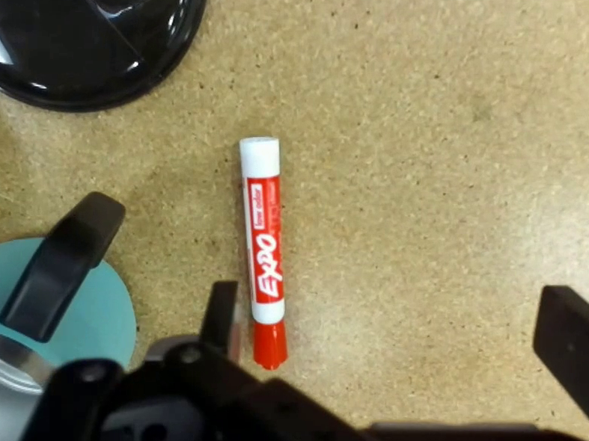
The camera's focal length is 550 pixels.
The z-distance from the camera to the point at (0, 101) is 25.3 centimetres.
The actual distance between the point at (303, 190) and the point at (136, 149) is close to 8.4 centimetres.
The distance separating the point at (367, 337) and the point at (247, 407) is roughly 22.4 centimetres.
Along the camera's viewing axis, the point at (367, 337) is 30.6 centimetres out.
